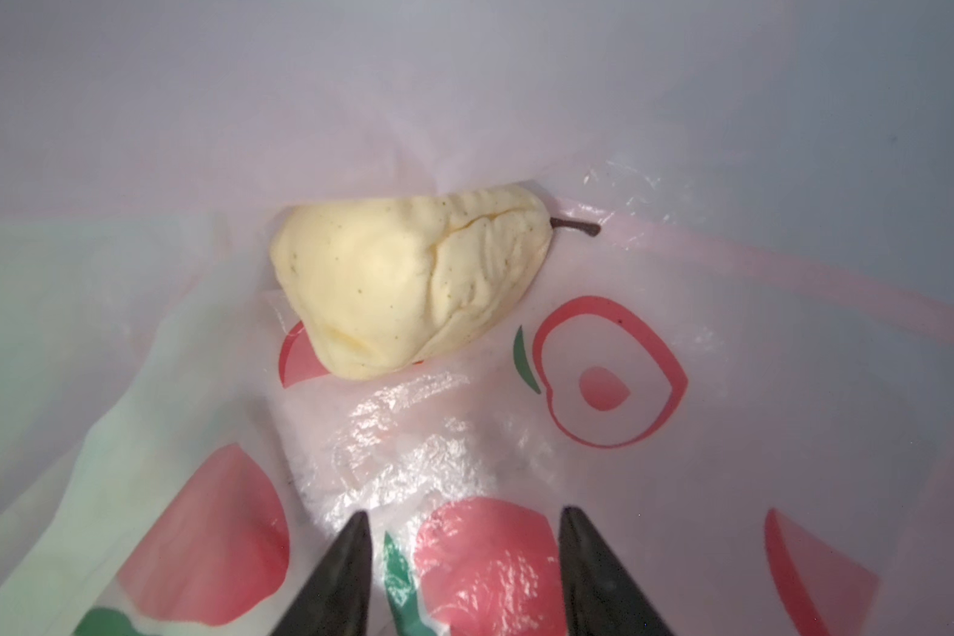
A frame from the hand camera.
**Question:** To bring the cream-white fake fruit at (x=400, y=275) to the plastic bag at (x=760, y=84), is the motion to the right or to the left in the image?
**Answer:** right

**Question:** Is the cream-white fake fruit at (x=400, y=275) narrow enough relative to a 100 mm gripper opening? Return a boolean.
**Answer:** true

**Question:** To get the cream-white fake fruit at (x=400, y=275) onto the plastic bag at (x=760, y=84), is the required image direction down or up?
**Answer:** up

